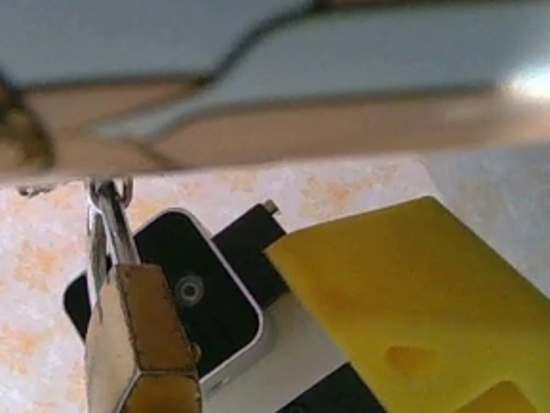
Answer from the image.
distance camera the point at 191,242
19 cm
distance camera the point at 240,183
77 cm
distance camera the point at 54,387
77 cm
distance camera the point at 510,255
49 cm
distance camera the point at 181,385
8 cm
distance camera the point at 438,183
64 cm
